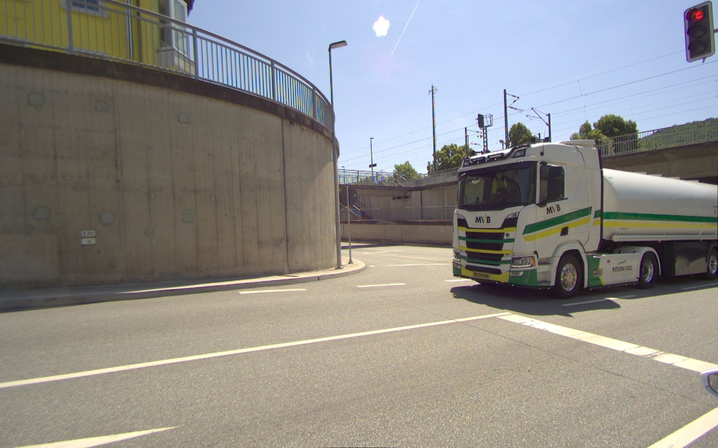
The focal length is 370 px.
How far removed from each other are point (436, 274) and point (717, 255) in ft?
31.2

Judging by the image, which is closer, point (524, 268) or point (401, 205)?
point (524, 268)

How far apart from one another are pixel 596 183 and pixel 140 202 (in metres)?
10.6

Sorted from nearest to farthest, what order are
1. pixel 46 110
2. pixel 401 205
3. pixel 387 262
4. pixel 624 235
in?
pixel 46 110
pixel 624 235
pixel 387 262
pixel 401 205

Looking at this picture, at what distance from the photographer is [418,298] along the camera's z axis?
8.02 m

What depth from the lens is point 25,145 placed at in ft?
23.1

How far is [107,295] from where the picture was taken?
7.17m

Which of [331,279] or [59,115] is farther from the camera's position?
[331,279]

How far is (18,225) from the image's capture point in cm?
697

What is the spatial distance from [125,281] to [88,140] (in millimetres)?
2880

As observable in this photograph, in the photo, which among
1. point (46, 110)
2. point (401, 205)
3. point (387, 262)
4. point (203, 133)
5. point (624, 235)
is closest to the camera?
point (46, 110)

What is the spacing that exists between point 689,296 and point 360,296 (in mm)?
7864

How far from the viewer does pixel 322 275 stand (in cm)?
1099

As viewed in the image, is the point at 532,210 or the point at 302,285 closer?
the point at 532,210

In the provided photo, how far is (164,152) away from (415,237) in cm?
2929

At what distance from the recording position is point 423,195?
3833 centimetres

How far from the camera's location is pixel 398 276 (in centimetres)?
1220

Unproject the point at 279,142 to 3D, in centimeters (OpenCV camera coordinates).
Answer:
(-245, -244, 1106)

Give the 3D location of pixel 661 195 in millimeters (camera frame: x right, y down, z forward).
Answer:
(8772, -885, 10773)

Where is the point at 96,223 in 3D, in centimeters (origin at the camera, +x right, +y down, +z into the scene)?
(-549, -5, 762)

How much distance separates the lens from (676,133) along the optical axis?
80.5ft

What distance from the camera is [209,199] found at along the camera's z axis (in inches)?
360

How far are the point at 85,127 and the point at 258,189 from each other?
13.2 feet
